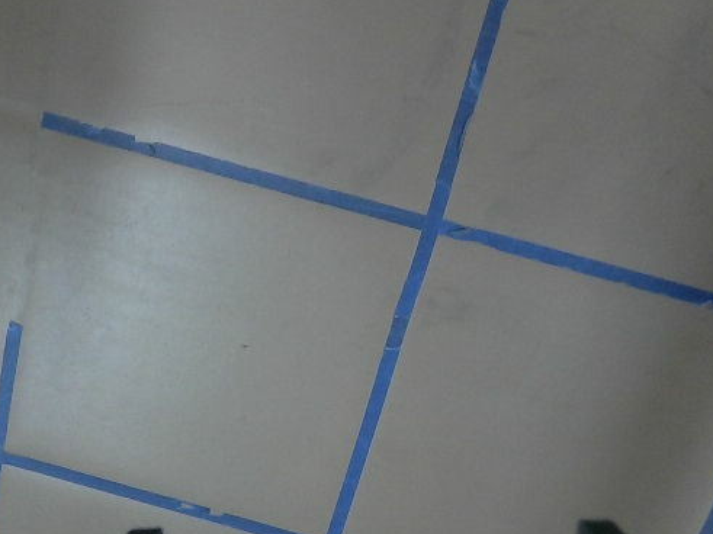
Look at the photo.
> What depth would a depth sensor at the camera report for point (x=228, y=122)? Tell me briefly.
0.406 metres or so.
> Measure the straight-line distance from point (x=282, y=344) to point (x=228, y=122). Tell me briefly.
It comes to 0.143 metres.
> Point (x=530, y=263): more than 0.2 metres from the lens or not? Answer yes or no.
Yes.
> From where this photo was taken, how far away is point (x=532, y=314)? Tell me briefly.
Roughly 0.425 metres.
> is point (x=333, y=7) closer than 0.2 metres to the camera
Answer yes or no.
No.
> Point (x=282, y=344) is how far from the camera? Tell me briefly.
Roughly 0.434 metres from the viewpoint.
